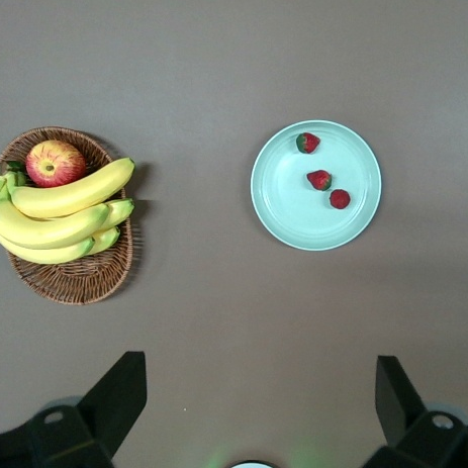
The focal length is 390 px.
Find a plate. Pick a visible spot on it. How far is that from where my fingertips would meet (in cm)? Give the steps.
Where the fingertips would meet: at (261, 377), depth: about 16.4 cm
Plate: at (289, 210), depth: about 62.6 cm
Forward = object depth - fingertip depth = 62.6 - 16.4 = 46.2 cm
Right of the fingertips: about 1.6 cm
Down from the fingertips: about -9.3 cm
Total distance = sqrt(forward^2 + right^2 + down^2) = sqrt(46.2^2 + 1.6^2 + (-9.3)^2) = 47.2 cm
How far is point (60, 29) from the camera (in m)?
0.585
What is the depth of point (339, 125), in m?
0.581
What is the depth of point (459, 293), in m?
0.652
